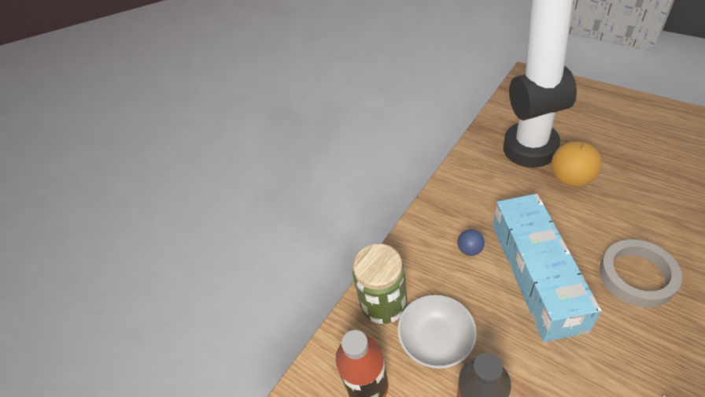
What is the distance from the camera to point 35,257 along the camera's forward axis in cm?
208.6

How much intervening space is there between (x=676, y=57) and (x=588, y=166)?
2130mm

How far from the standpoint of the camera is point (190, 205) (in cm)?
216.8

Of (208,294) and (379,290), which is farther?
(208,294)

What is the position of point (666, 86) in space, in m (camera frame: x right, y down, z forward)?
(1.497, -0.534, 2.264)

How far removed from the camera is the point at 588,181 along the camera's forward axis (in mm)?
801

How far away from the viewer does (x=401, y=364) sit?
2.208 feet

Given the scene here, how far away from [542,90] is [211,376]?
1.408 m

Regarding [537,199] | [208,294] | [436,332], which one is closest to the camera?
[436,332]

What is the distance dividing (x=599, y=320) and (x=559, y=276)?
0.318ft

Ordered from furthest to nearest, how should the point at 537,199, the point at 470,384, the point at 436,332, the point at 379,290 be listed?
the point at 537,199 → the point at 436,332 → the point at 379,290 → the point at 470,384

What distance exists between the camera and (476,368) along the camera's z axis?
50.7cm

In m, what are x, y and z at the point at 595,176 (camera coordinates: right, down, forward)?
(0.408, -0.036, 0.798)

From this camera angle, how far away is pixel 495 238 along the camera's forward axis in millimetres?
788

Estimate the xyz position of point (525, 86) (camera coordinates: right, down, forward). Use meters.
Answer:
(0.279, -0.181, 0.768)

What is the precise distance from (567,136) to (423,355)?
20.64 inches

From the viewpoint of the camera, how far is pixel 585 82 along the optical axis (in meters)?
1.011

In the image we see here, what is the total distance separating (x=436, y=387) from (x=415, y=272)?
0.181m

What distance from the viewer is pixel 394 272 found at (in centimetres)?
63.7

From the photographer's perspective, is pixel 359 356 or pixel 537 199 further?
pixel 537 199

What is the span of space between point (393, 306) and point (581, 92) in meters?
0.645

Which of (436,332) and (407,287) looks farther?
(407,287)

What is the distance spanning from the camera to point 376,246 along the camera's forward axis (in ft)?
2.193
